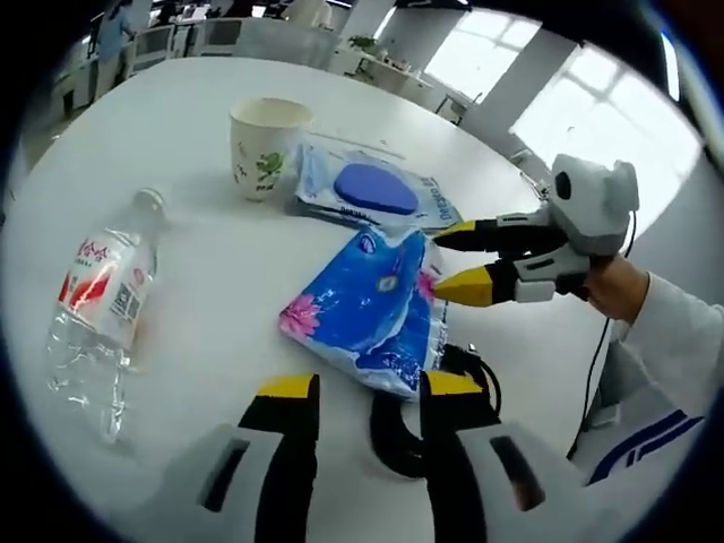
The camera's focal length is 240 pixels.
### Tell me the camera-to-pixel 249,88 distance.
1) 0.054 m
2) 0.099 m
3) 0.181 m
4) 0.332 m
4

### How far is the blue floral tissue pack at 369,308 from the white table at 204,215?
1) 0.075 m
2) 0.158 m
2

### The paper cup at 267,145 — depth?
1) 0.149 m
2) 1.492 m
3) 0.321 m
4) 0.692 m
1

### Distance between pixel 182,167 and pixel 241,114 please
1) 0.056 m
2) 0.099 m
2

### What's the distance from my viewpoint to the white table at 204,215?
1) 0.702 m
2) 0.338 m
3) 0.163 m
3

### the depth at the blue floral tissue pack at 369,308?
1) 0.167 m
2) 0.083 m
1

